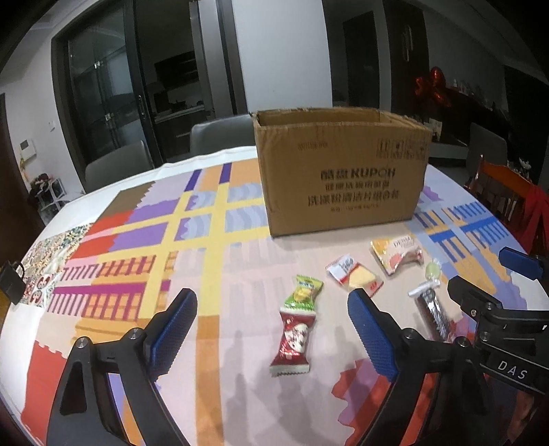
Camera distance of the point at column 225, row 260?
A. 0.178m
B. 0.277m
B.
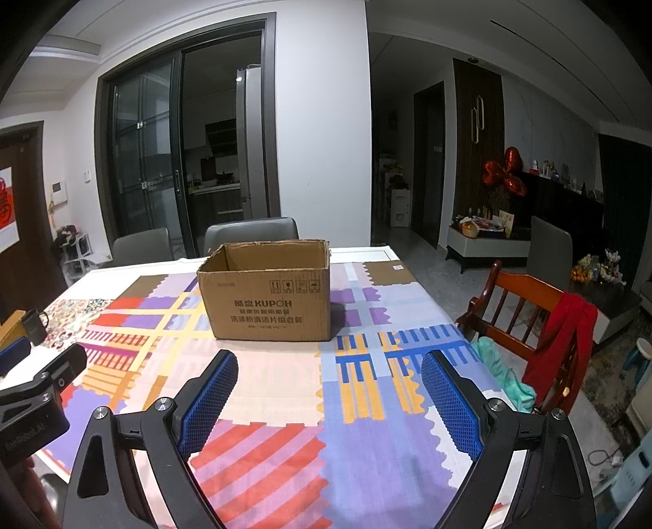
Camera distance of the point at column 278, row 196?
A. 1.043m
B. 1.530m
B.
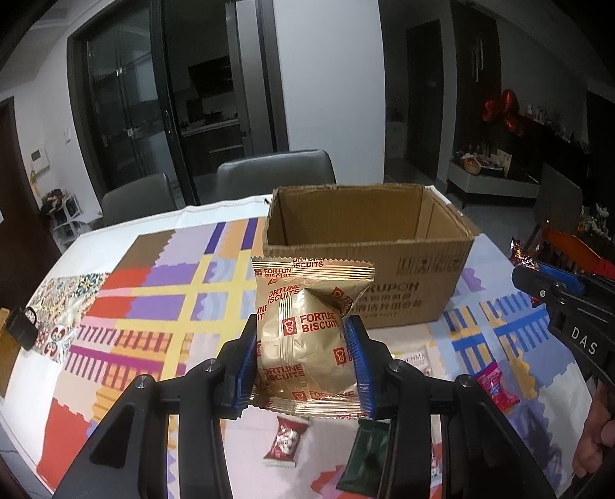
Camera distance of the point at column 164, row 260?
A. 0.250m
B. 0.493m
B.
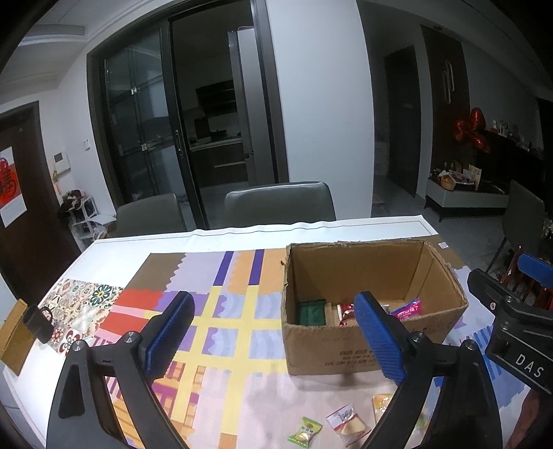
Camera distance of the point at column 229, row 201?
A. 0.436m
B. 1.156m
C. 0.710m
C.
